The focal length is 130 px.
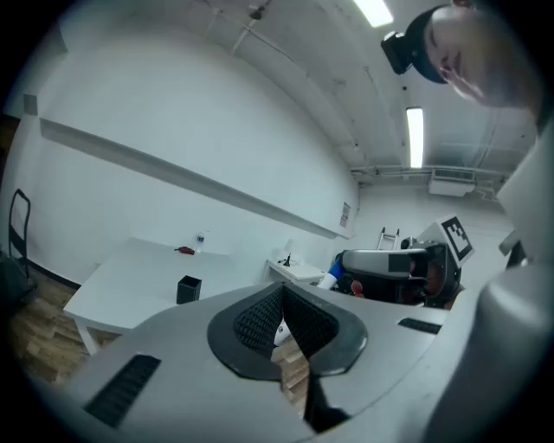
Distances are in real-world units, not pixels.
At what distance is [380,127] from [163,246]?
10.721 ft

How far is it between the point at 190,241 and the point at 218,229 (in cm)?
30.1

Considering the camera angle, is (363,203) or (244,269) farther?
(363,203)

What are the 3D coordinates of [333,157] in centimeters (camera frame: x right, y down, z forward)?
(104.8, -119.2, 221.3)

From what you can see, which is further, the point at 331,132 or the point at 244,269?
the point at 331,132

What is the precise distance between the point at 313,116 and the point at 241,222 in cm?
190.3

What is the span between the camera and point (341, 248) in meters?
3.10

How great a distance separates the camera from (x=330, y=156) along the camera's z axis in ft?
6.99

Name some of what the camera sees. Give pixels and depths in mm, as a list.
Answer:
- pen holder (188, 290): 442 mm

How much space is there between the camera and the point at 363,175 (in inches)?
106.73

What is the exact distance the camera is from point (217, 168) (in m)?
1.02

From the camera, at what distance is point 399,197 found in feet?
8.27

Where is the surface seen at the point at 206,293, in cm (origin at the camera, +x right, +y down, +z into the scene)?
(-39.8, 41.1, 62.0)

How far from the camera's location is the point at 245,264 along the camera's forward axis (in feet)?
4.90

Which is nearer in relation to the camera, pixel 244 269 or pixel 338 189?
pixel 244 269

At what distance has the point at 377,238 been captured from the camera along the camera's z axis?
8.941 feet

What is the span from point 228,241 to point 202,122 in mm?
1164

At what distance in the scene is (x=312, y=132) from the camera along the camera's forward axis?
1766 millimetres
